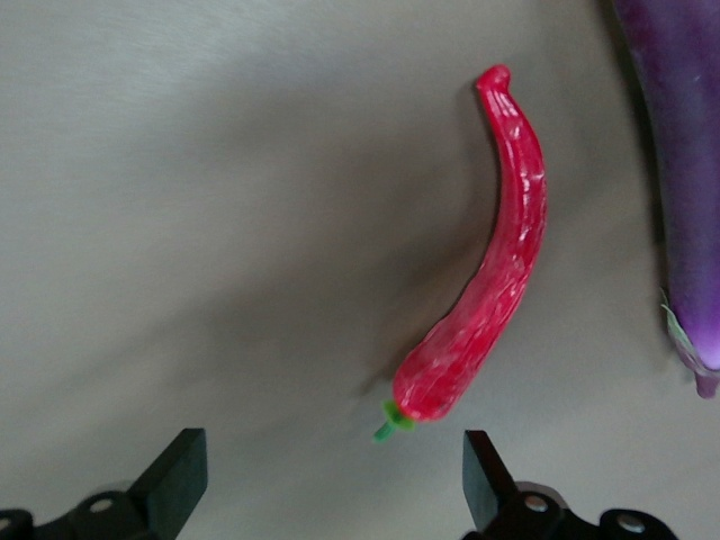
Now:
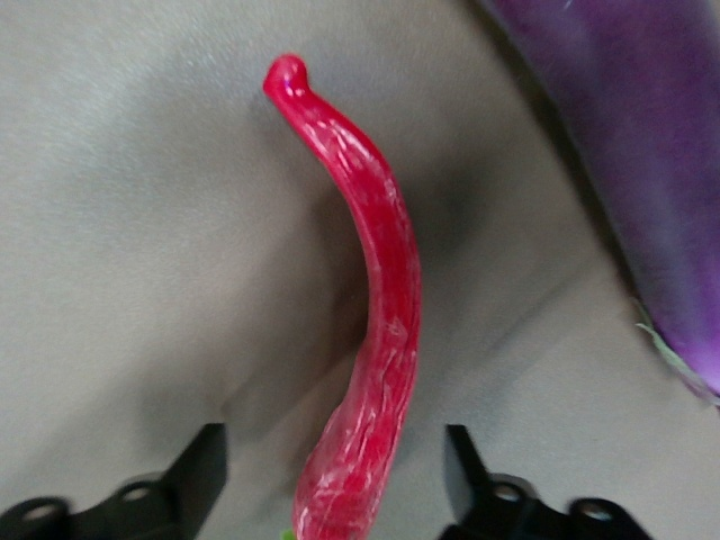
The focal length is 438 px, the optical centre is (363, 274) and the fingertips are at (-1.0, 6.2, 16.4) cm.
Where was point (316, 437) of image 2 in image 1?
[417, 340]
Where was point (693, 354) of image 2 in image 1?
[696, 332]
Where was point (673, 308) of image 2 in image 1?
[693, 295]
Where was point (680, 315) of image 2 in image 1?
[696, 301]
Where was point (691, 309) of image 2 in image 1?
[706, 298]
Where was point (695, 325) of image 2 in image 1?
[705, 310]
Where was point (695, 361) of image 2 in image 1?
[696, 337]
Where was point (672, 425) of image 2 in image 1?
[659, 390]
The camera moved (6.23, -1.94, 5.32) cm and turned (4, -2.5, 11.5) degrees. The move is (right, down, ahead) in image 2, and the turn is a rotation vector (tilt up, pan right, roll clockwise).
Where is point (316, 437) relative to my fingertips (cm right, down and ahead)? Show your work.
In image 1: (417, 340)
Lens distortion: small
With the camera's turn undone = (417, 340) rotated by (-4, 2.5, -11.5) degrees = (453, 358)
Shift in x = 453 - 316 = 137 px
Pixels from centre = 453 - 363 = 90 px
Depth = (focal length × move right - pixels from centre × move ahead) / shift = (438 × 6.23 - 90 × 5.32) / 137 = (2728.74 - 478.8) / 137 = 2249.94 / 137 = 16.4 cm
Right of the camera = (x - centre x) × depth / focal length = (316 - 363) × 16.4 / 438 = -1.8 cm
Down from the camera = (y - centre y) × depth / focal length = (437 - 274) × 16.4 / 438 = 6.1 cm
Offset = (right, down, depth) - fingertips = (-1.8, 6.1, 16.4) - (-1.0, 6.2, 16.4) = (-0.8, -0.1, 0.0) cm
Would closing now pinch that exact spot? yes
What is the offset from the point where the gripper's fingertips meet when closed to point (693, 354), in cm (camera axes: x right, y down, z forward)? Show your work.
In image 1: (696, 332)
Lens distortion: small
With the camera's turn undone = (696, 332) rotated by (-4, 2.5, -11.5) degrees = (738, 293)
Shift in y = 293 - 354 = -61 px
Pixels from centre = 293 - 274 = 19 px
Depth = (focal length × move down - pixels from centre × move ahead) / shift = (438 × (-1.94) - 19 × 5.32) / (-61) = (-849.72 - 101.08) / (-61) = -950.8 / (-61) = 15.6 cm
Right of the camera ≈ 11.9 cm
Down from the camera ≈ 2.9 cm
Offset = (right, down, depth) - fingertips = (11.9, 2.9, 15.6) - (-1.0, 6.2, 16.4) = (12.9, -3.3, -0.8) cm
Would closing now pinch that exact spot? no
